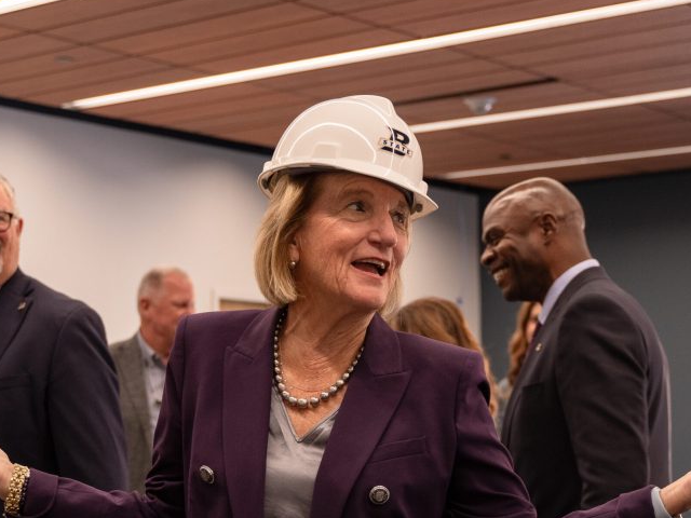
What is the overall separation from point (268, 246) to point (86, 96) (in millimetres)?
6672

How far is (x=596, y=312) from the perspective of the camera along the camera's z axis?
134 inches

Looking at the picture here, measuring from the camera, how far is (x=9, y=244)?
12.3 ft

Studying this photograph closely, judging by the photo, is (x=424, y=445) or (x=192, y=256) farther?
(x=192, y=256)

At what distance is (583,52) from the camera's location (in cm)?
753

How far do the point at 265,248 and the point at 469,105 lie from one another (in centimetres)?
656

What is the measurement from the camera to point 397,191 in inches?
89.5

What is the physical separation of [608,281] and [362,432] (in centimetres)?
164

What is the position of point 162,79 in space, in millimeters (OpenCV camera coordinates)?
(-1104, -1084, 8223)

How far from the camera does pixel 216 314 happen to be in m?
2.41

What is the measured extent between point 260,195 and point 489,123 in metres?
1.99

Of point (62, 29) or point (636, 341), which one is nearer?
point (636, 341)

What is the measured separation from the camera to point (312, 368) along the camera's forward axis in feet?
7.50

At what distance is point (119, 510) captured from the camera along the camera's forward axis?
229 cm

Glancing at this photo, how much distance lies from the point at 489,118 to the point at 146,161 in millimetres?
2453

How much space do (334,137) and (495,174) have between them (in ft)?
31.6

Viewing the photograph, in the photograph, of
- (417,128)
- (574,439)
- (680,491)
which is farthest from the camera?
(417,128)

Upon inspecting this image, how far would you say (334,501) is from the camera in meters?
2.09

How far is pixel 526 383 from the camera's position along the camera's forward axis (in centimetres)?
353

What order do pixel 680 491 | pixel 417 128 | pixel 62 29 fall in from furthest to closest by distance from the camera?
pixel 417 128 > pixel 62 29 > pixel 680 491

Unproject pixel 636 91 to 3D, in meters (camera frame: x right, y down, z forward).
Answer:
(1.80, -1.04, 8.48)

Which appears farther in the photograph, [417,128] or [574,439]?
[417,128]

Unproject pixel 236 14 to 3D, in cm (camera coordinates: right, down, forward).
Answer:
(-54, -121, 678)
